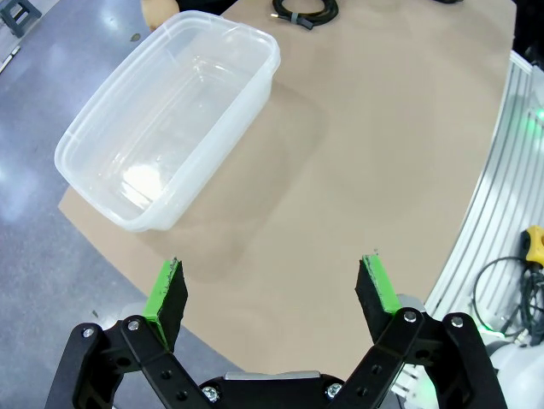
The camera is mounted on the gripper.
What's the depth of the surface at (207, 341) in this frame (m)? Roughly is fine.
The surface at (207, 341) sits about 0.41 m away.
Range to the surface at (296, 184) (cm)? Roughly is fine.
46 cm, roughly.
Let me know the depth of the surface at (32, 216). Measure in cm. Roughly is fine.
It's about 145 cm away.
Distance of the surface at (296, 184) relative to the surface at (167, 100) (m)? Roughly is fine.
Close to 0.27 m.
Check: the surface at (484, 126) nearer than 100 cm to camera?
yep
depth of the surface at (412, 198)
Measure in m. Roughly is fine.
Estimated at 0.45 m.
